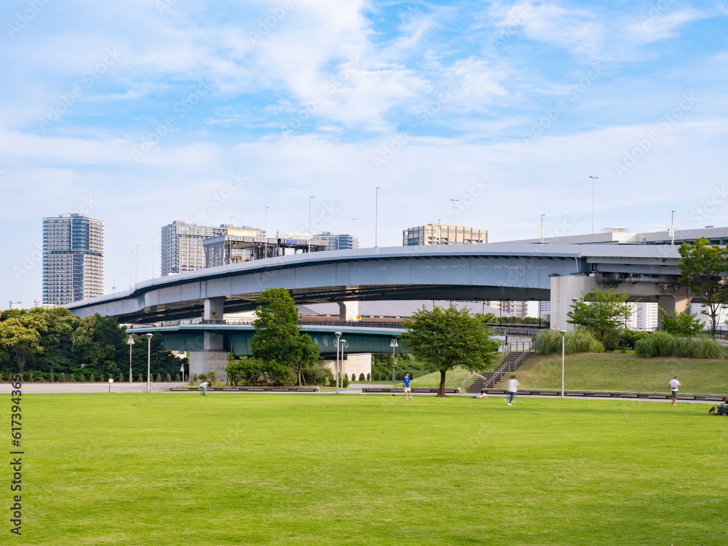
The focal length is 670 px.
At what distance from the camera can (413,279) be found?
69312mm

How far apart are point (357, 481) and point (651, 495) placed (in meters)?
4.79

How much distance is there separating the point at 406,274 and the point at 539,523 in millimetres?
60915

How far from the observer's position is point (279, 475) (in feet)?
39.9

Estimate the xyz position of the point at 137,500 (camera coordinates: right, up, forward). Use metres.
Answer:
(-3.42, -3.43, 10.16)

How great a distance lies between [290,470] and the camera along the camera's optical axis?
12633 mm

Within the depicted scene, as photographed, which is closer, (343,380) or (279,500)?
(279,500)

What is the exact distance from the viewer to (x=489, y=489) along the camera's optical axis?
438 inches

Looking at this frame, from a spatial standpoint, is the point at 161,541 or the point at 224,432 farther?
the point at 224,432

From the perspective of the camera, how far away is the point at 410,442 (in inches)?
661

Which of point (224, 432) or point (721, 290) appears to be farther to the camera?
point (721, 290)

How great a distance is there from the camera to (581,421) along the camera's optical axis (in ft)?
75.9

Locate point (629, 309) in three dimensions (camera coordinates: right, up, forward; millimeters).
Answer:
(21173, -2933, 53812)

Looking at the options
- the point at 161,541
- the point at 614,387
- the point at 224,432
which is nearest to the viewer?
the point at 161,541

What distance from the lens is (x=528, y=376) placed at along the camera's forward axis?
162ft

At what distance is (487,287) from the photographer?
6931 centimetres

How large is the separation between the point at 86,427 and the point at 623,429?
1596 centimetres

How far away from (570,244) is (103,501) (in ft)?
174

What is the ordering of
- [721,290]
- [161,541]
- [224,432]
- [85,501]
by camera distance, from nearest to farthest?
[161,541] → [85,501] → [224,432] → [721,290]

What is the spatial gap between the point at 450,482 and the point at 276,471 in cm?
325

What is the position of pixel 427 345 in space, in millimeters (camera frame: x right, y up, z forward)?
(3985, -4531, 42188)

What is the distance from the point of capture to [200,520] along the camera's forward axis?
29.8ft

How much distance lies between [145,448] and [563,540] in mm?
10114
